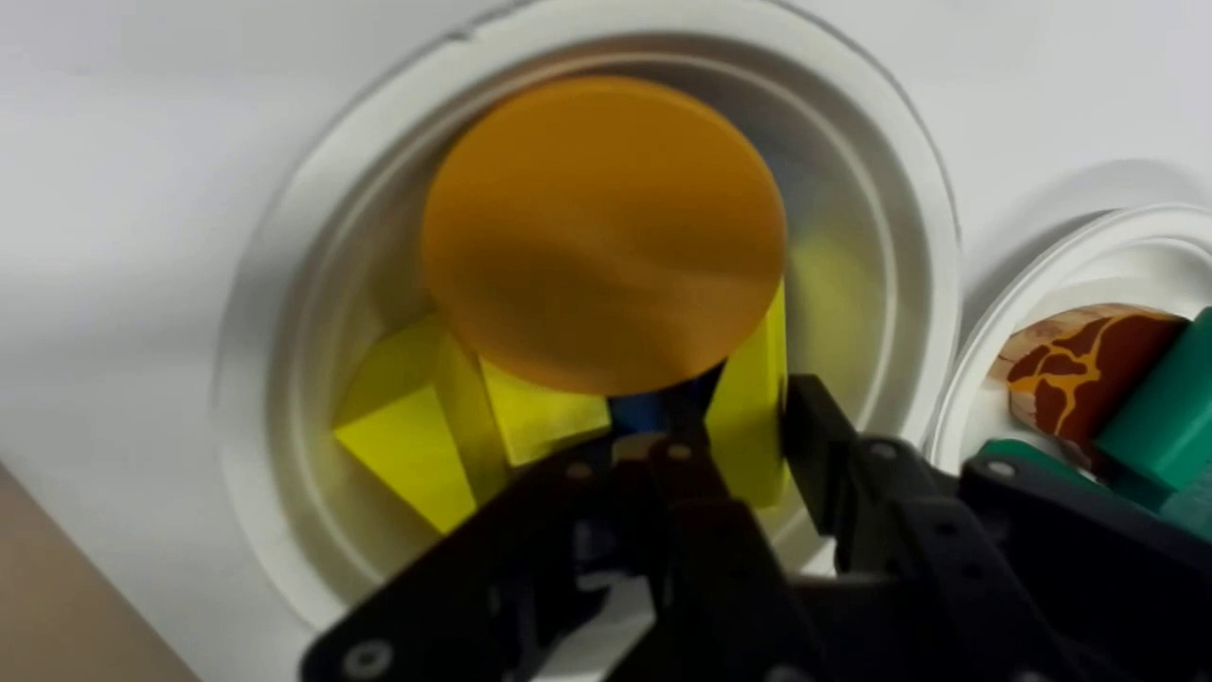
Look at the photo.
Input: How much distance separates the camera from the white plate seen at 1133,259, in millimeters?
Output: That's 247 millimeters.
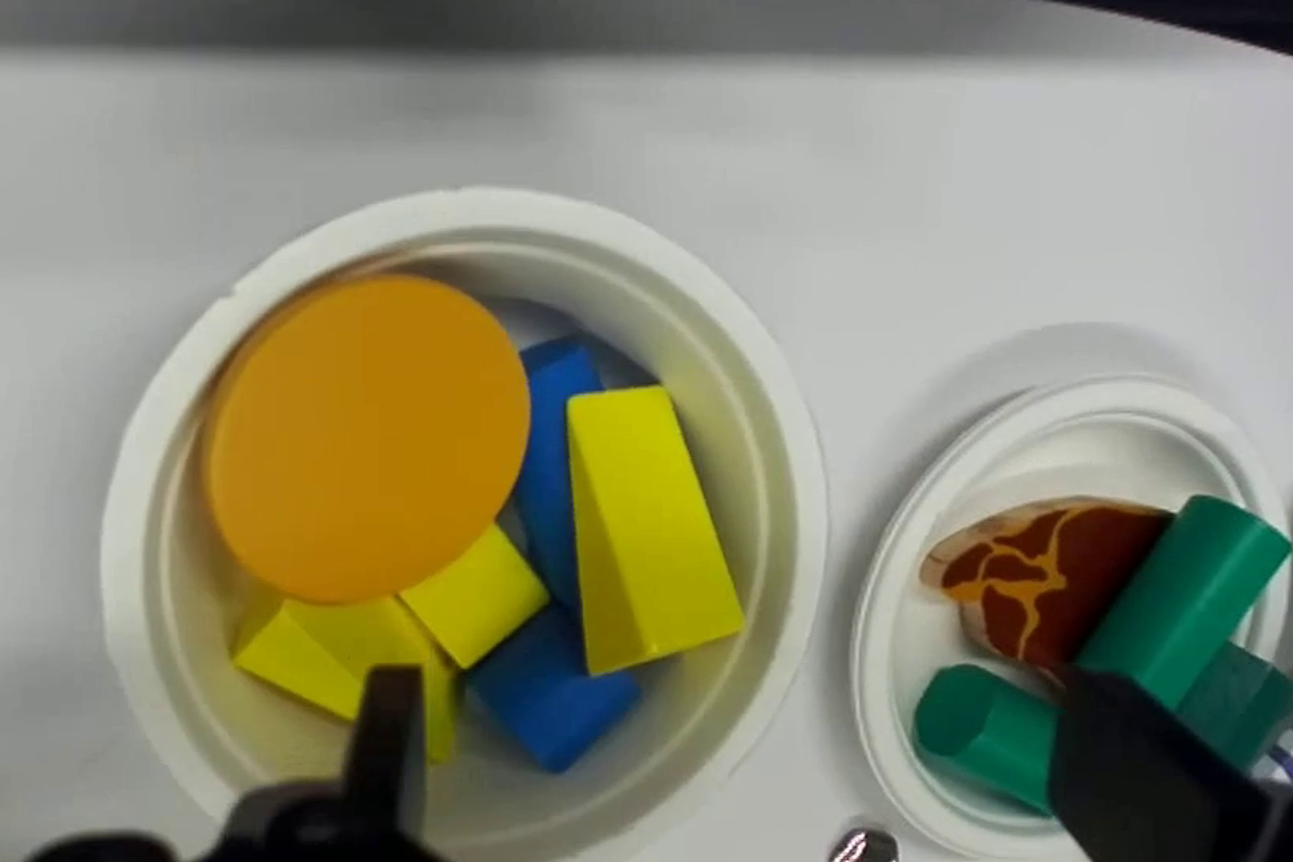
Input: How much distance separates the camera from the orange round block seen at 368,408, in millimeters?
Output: That's 233 millimeters.
